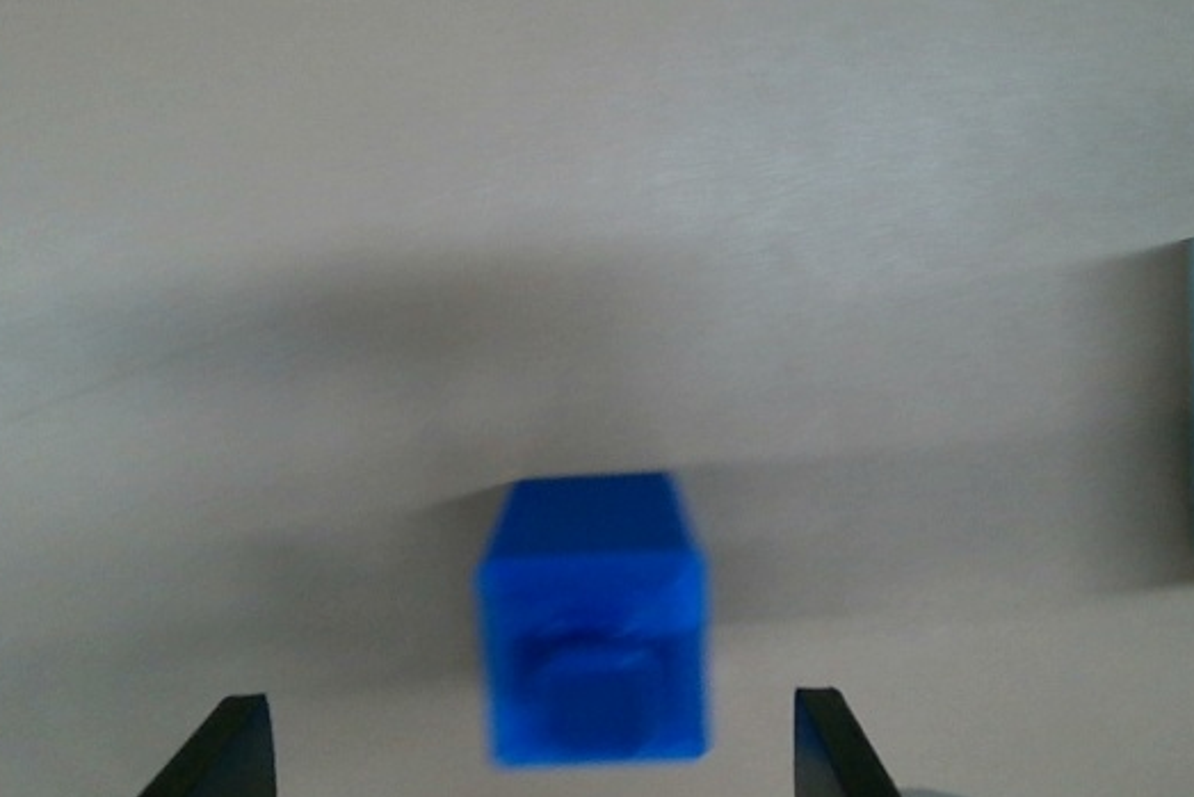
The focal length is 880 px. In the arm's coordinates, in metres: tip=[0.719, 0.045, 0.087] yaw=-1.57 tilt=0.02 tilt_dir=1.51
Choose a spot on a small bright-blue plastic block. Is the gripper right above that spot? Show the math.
Small bright-blue plastic block: pixel (594, 576)
Spot straight below the gripper: (551, 634)
Error right in the picture ≈ 0.009 m
Error up in the picture ≈ 0.011 m
Picture right, in the arm's axes = (cos(yaw), sin(yaw)) = (cos(-1.57), sin(-1.57)) = (0.001, -1.000)
Picture up, in the arm's axes = (-sin(yaw), cos(yaw)) = (1.000, 0.001)
Move = error right × picture right + error up × picture up = 0.009 × (0.001, -1.000) + 0.011 × (1.000, 0.001) = (0.011, -0.009) m
New position = tip + move = (0.719, 0.045) + (0.011, -0.009) = (0.730, 0.036) m
Length of the move = √(0.011² + (-0.009)²) = 0.014 m
Lined up (within 0.02 m)? 0.014 < 0.02, so yes
